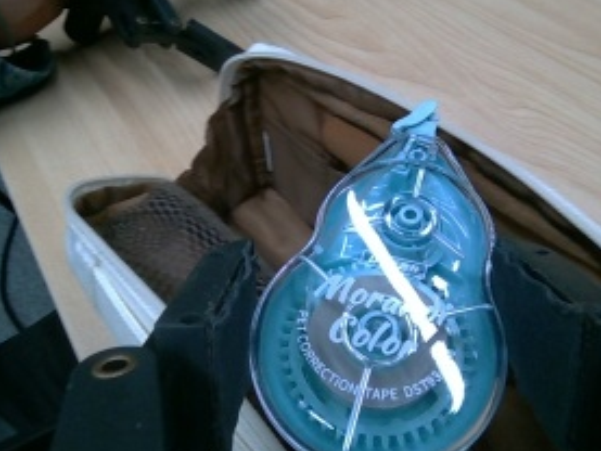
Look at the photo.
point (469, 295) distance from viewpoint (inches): 3.4
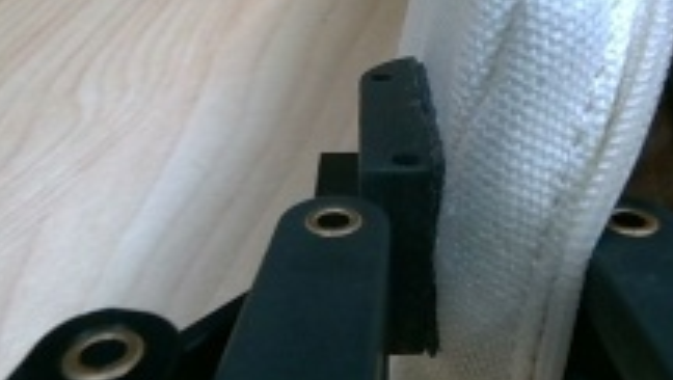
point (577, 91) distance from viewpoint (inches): 3.1
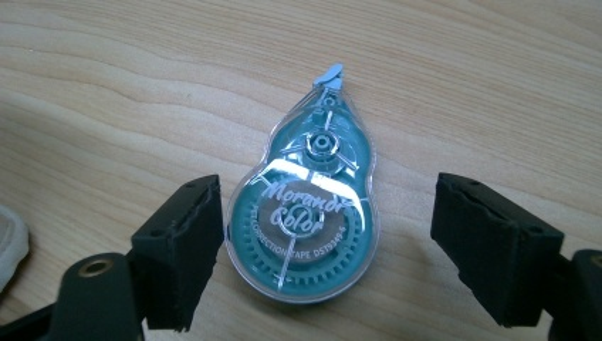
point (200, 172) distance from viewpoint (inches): 4.9
